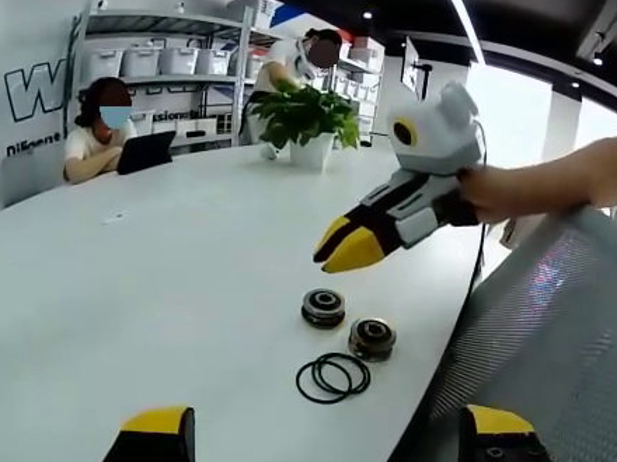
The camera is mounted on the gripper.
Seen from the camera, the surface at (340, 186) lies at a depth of 31 in.
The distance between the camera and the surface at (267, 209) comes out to 23 in.
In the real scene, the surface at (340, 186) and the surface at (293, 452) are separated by 27 in, point to point.
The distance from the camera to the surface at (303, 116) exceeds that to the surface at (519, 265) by 24 in.
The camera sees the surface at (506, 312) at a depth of 10 in.
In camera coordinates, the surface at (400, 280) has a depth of 14 in.
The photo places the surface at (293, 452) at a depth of 6 in.
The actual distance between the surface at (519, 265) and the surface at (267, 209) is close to 18 in.
